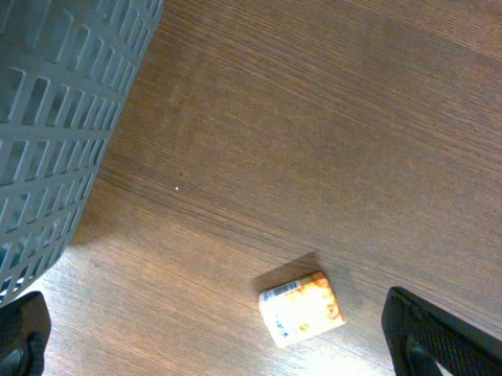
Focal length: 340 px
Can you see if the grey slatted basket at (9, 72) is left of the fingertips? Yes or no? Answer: Yes.
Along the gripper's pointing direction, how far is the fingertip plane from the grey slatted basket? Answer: About 8.8cm.
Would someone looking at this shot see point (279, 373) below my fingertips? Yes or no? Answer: Yes.
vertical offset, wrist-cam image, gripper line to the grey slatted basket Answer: Up by 5.3cm.
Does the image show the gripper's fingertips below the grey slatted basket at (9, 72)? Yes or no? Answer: Yes.
